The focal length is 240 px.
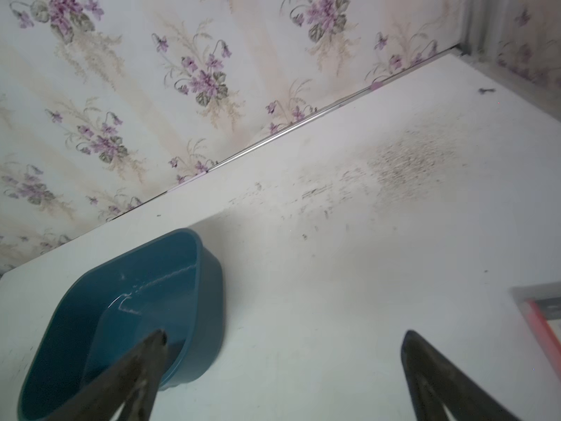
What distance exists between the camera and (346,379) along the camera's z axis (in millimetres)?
208

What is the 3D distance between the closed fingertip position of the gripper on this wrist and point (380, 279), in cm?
17.8

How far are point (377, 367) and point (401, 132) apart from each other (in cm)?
27.6

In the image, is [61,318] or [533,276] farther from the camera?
[61,318]

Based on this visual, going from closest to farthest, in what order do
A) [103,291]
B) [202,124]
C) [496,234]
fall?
1. [496,234]
2. [103,291]
3. [202,124]

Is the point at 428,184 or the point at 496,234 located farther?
the point at 428,184

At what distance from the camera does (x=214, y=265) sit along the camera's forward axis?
297mm

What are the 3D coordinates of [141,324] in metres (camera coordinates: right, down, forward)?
(-0.197, 0.150, 0.333)

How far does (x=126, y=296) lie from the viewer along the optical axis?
0.369m

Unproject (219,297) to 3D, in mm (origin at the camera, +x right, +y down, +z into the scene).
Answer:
(-73, 97, 282)

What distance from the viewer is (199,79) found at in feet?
1.329

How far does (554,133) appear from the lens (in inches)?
9.80

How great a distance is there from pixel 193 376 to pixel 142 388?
19.2cm

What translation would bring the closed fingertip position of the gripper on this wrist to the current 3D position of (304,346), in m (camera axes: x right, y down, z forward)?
(0.024, 0.076, 0.142)

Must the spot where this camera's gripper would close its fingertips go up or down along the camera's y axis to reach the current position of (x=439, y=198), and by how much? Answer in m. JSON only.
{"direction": "up", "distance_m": 0.062}

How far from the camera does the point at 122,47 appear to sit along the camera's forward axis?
1.181 ft

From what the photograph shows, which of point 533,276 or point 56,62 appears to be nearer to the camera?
point 533,276

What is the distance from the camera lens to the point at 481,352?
0.184m

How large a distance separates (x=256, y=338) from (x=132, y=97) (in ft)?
1.373

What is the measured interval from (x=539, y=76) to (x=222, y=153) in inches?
20.57

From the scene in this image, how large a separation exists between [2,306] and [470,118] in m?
0.949

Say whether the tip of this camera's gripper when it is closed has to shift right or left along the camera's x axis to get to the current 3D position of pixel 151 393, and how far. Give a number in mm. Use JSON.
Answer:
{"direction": "left", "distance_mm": 47}

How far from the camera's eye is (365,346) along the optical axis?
216 mm

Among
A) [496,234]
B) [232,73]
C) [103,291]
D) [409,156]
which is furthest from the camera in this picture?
[232,73]

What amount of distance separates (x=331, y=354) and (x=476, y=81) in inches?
15.04

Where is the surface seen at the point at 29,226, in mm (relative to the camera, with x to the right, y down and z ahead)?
(-598, 36, 557)

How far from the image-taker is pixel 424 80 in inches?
14.52
